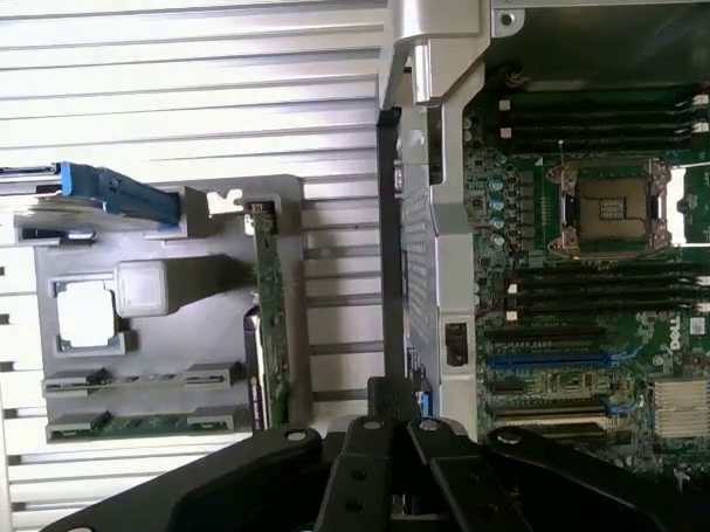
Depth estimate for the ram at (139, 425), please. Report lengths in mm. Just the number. 366
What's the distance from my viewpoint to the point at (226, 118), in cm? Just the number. 38
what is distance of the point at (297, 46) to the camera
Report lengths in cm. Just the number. 38
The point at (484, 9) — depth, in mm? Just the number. 207
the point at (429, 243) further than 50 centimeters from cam no
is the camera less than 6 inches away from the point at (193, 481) yes
